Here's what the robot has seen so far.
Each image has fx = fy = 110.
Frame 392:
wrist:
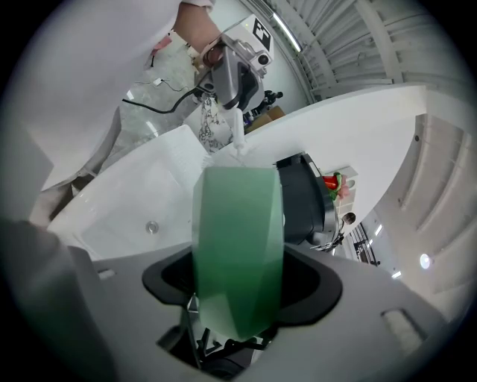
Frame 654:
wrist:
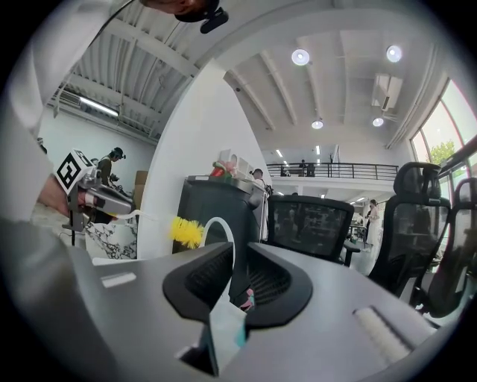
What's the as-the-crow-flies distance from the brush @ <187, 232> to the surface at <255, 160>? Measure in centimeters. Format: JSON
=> {"value_cm": 300.6}
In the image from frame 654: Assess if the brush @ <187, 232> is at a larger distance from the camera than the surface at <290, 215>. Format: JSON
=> {"value": false}
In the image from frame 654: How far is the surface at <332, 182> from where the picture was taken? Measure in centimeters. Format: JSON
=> {"value_cm": 418.4}
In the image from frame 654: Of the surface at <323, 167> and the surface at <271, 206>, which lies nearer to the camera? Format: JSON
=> {"value": "surface at <271, 206>"}
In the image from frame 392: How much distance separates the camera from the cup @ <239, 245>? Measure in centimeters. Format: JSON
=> {"value_cm": 6.9}
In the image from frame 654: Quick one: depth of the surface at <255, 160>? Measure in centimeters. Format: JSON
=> {"value_cm": 308.1}
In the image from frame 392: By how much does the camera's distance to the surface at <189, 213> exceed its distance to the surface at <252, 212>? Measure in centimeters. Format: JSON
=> {"value_cm": 43.2}
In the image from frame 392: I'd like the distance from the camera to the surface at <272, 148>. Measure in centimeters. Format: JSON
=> {"value_cm": 71.9}
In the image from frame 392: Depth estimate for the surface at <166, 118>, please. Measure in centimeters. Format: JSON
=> {"value_cm": 139.1}
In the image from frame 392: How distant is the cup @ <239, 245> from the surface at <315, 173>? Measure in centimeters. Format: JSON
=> {"value_cm": 58.8}
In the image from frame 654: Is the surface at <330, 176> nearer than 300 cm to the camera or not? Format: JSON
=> {"value": false}
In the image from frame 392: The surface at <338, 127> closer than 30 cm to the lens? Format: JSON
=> {"value": false}
